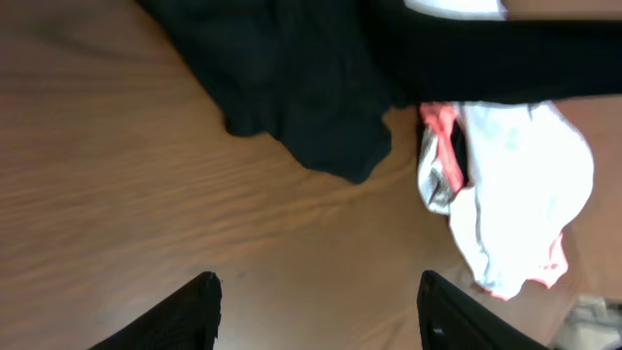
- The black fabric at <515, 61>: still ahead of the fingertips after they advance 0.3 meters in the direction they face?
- nope
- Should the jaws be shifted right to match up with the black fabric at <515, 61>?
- yep
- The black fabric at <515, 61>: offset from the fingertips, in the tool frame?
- 0.189 meters right; 0.039 meters up; 0.239 meters forward
